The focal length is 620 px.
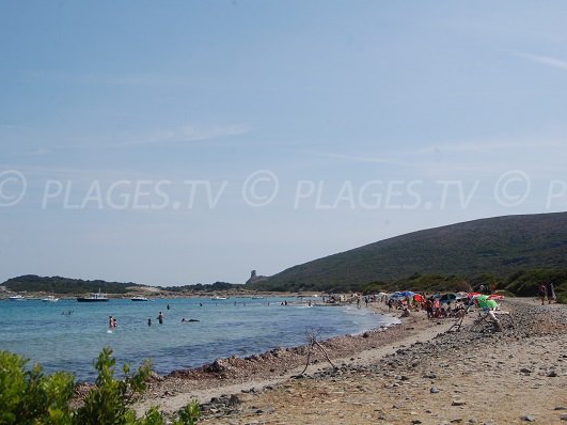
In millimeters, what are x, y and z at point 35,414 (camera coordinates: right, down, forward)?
(-1632, 1334, 4120)

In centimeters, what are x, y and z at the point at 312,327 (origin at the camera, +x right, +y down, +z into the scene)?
(194, 773, 4185)

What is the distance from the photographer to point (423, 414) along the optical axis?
28.4 feet

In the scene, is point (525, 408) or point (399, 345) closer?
point (525, 408)

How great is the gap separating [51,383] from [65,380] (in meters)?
0.10

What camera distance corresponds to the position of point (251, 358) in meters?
21.7

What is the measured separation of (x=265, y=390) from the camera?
41.4ft

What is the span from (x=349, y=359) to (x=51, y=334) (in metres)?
27.4

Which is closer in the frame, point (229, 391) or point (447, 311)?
point (229, 391)

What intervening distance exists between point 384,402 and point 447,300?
43169 mm

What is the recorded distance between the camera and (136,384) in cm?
443

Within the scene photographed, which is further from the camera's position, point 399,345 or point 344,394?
point 399,345

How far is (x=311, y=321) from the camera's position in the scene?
48446mm

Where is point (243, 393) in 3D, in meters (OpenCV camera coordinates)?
(-0.79, 3.64, 12.52)

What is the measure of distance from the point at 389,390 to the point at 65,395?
764 cm

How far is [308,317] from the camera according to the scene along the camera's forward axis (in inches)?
2163

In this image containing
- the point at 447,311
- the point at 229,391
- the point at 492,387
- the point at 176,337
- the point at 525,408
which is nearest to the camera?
the point at 525,408

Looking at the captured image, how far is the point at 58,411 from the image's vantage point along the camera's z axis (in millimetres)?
3834

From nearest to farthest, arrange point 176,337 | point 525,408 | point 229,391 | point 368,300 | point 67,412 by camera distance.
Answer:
point 67,412
point 525,408
point 229,391
point 176,337
point 368,300

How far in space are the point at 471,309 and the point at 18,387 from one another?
4879 cm

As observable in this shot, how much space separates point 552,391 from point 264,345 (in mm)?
20820

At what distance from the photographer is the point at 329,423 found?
866cm

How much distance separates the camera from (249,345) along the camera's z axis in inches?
1179
